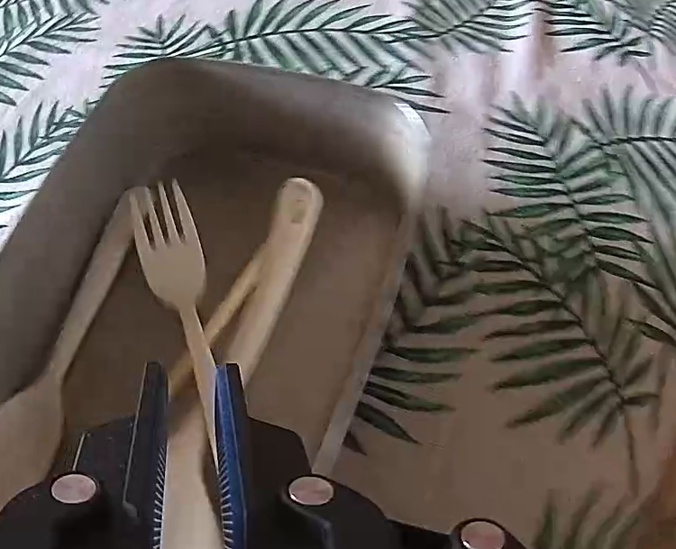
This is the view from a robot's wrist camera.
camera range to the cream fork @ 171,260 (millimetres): 206
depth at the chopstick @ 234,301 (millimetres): 202
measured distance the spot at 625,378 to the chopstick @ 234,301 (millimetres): 157
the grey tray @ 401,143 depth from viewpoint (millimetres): 187
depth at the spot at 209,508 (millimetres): 168
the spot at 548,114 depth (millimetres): 255
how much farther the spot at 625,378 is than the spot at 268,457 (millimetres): 102
